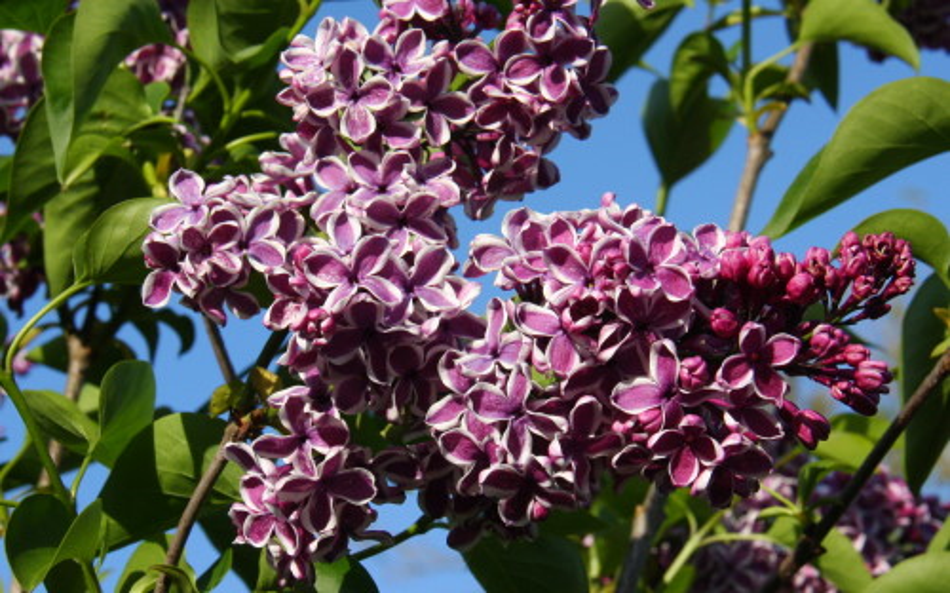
From the viewpoint of this photo, the green stem seen at column 399, row 538 is 0.451 m away.
The green leaf seen at column 164, row 478 lies at roughly 0.458 m from the camera.
